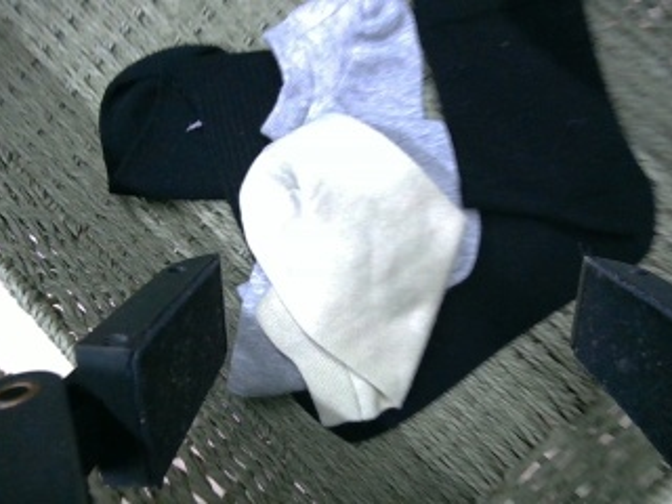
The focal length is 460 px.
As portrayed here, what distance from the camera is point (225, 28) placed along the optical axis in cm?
22.7

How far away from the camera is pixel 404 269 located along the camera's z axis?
0.585 ft

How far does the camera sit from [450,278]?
0.640 ft

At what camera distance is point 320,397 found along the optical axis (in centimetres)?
19.2

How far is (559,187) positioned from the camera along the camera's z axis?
0.19 meters

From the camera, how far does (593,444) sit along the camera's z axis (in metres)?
0.17

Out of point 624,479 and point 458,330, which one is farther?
point 458,330

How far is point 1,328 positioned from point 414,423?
0.534 feet

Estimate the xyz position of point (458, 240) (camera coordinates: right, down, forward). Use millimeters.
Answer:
(50, -5, 185)

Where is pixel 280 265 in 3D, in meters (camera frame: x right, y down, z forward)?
(-0.022, 0.005, 0.183)

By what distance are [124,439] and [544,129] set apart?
7.64 inches

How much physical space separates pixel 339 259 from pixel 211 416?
0.09 metres

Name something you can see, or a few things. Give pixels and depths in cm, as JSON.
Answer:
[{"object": "cream sock", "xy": [345, 240], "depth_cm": 17.1}]

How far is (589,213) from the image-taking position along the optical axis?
0.621ft

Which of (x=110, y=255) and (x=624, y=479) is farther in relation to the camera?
(x=110, y=255)

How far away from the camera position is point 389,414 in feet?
0.68

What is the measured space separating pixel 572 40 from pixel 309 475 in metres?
0.23

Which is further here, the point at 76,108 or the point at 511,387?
the point at 76,108
